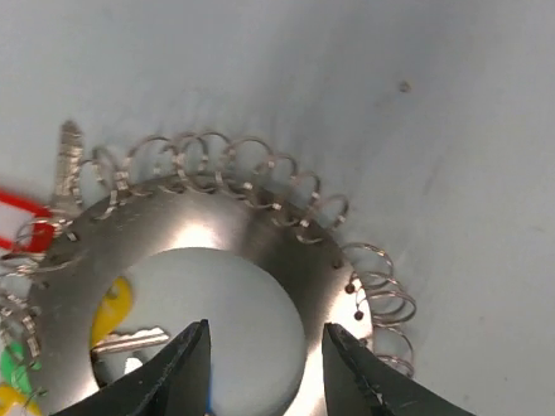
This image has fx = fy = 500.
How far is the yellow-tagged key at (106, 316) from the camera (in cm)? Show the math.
Physical span: about 2.7 cm
Edges: (91, 339), (129, 286)
Span in the image = sqrt((129 - 91)^2 + (339 - 286)^2) = 65 px
Depth = focal length * physical span / span in the image = 500 * 2.7 / 65 = 20.8 cm
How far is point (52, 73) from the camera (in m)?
0.180
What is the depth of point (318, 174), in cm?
18.5
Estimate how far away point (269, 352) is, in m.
0.201
